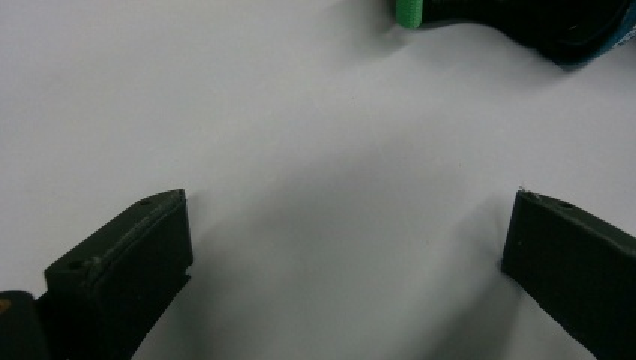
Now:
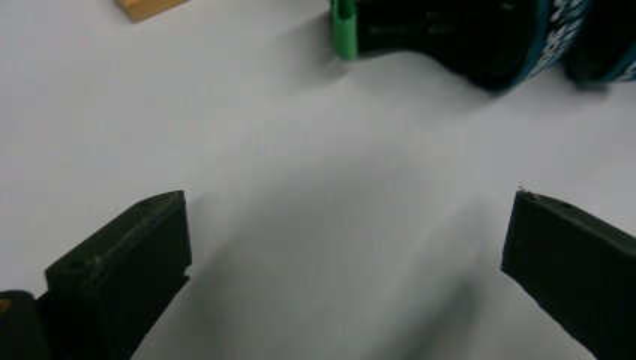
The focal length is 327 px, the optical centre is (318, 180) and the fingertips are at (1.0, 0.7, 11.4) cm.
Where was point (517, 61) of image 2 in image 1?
[605, 28]
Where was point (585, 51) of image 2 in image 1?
out of view
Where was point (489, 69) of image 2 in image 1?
[566, 40]
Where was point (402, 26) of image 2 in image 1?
out of view
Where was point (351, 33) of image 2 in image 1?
out of view
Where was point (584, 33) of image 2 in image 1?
out of view
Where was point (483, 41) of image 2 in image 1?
[560, 8]
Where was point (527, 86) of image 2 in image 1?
[609, 58]
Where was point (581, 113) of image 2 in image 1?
out of view
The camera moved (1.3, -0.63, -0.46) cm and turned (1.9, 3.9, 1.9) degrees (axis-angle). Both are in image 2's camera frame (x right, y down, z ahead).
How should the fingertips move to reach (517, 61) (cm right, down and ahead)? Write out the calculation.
Match in image 1: (605, 28)
Lens distortion: small
With the camera's turn undone = (605, 28) rotated by (-1.9, -3.9, -1.9) degrees = (559, 40)
Parallax in x = 559 − 517 = 42 px
Pixels from centre = 559 − 318 = 241 px
Depth = (focal length × move right − pixels from centre × move ahead) / parallax = (327 × 1.3 − 241 × (-0.46)) / 42 = (425.1 − (-110.86)) / 42 = 535.96 / 42 = 12.8 cm
Right of the camera = (x − centre x) × depth / focal length = (517 − 318) × 12.8 / 327 = 7.8 cm
Down from the camera = (y − centre y) × depth / focal length = (61 − 180) × 12.8 / 327 = -4.7 cm
Offset = (right, down, depth) − fingertips = (7.8, -4.7, 12.8) − (1.0, 0.7, 11.4) = (6.8, -5.4, 1.4) cm
Between the fingers? no
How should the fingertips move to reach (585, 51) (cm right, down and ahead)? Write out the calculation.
Match in image 1: out of view, so can't triangulate
Depth by eye ≈ 14.5 cm
Right of the camera ≈ 12.0 cm
Down from the camera ≈ -5.8 cm
Offset = (right, down, depth) − fingertips = (12.0, -5.8, 14.5) − (1.0, 0.7, 11.4) = (11.0, -6.5, 3.1) cm
Between the fingers? no
